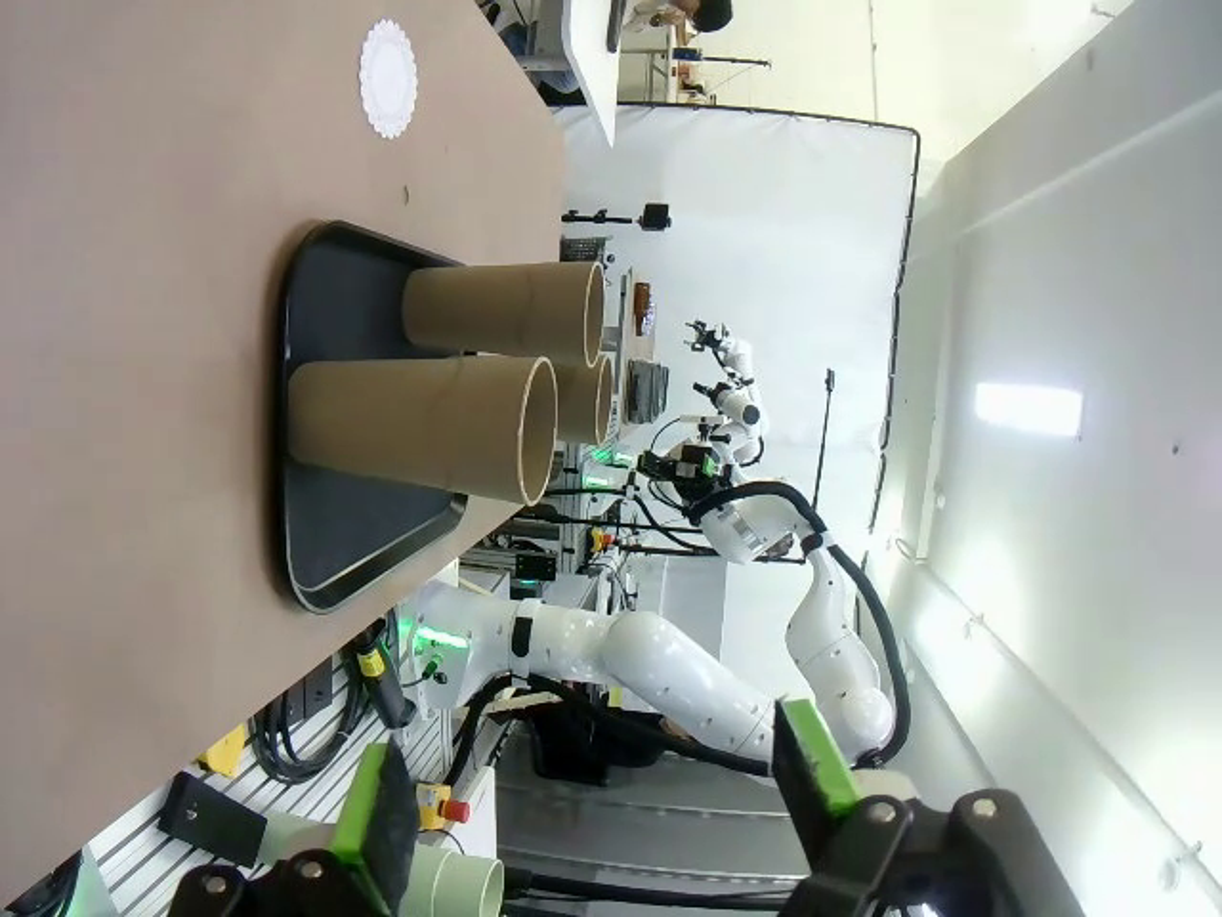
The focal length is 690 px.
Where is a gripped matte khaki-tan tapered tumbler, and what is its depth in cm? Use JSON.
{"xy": [464, 425], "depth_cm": 36.4}
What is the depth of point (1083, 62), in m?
1.951
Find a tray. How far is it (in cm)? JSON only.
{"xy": [350, 526], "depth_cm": 49.5}
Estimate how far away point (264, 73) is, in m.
0.315
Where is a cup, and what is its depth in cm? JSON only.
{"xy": [583, 386], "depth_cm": 60.4}
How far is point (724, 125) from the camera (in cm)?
320.5
